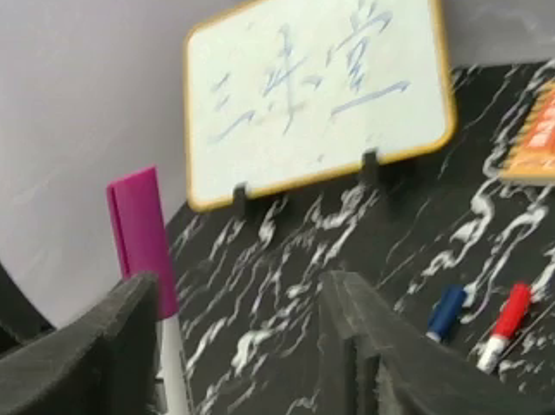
Q1. Would nudging the camera rightward bring the purple cap at pixel <131, 197> closer to the middle of the view?
(A) yes (B) no
A1. B

Q2. Suppose the picture is shown in a mirror. Does the purple cap at pixel <131, 197> then appear on the left?
(A) no (B) yes
A2. A

